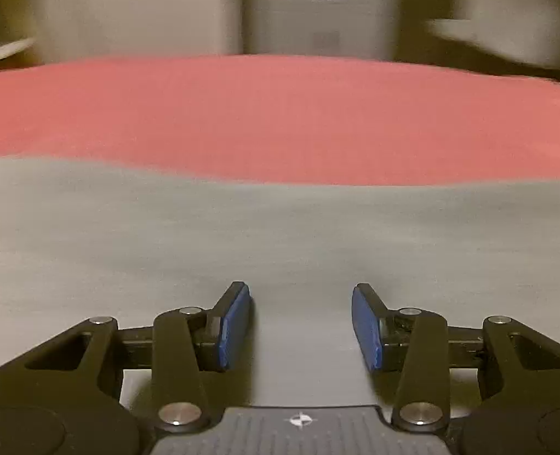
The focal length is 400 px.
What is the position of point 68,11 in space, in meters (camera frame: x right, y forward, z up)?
(-1.011, 1.561, 0.990)

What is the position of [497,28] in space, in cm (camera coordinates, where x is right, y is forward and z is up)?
(63.9, 99.0, 57.8)

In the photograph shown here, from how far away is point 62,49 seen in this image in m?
1.668

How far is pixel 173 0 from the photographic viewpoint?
1551 millimetres

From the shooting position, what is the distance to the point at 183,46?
65.92 inches

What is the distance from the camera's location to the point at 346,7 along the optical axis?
1165mm

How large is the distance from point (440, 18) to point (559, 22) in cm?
42.0

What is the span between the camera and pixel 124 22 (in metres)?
1.607

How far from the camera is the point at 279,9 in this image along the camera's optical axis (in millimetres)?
1175

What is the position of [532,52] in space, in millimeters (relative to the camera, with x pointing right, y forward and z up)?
(752, 982, 511)

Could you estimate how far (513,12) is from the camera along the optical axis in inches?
36.60

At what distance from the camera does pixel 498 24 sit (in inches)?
38.55

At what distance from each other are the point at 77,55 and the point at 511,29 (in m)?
1.828

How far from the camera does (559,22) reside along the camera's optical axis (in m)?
0.907
